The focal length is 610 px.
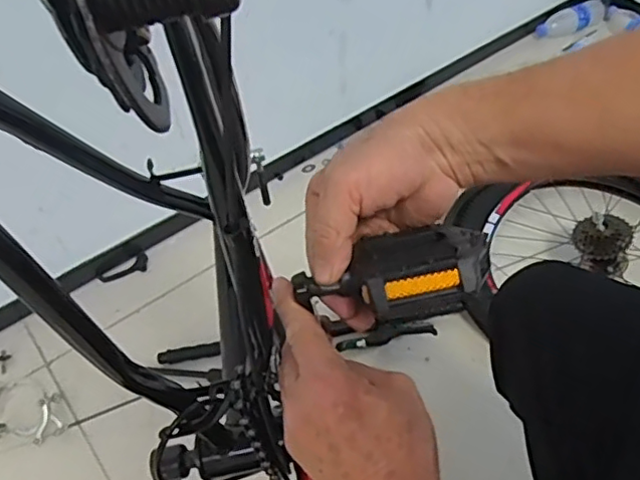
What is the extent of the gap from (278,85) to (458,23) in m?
0.480

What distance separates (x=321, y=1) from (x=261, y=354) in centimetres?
104.4

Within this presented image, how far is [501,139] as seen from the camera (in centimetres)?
36.1

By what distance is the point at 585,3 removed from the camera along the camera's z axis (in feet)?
5.652

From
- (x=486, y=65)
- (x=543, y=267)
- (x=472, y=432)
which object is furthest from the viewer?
(x=486, y=65)

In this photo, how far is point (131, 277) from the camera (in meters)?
1.261

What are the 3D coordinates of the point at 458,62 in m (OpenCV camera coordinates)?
(0.361, -0.461, 1.589)

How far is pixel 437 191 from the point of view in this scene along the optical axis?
39.5cm

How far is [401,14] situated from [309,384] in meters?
1.210

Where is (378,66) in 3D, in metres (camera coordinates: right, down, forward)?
(0.138, -0.407, 1.444)

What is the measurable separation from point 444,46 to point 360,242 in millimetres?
1232

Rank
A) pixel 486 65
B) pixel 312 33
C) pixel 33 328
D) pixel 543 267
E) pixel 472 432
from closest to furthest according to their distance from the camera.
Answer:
pixel 543 267 → pixel 472 432 → pixel 33 328 → pixel 312 33 → pixel 486 65

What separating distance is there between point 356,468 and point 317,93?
3.836ft

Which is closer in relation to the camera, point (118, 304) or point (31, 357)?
point (31, 357)

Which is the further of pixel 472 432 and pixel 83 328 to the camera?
pixel 472 432

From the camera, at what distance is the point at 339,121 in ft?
4.810

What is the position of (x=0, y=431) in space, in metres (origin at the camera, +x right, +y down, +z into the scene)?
(-0.531, 0.319, 1.038)

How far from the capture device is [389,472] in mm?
333

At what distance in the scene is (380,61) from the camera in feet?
4.716

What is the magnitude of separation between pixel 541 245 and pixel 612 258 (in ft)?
0.449

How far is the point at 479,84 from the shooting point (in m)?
0.369

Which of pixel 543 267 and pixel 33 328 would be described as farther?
pixel 33 328

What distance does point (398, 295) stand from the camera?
0.355m
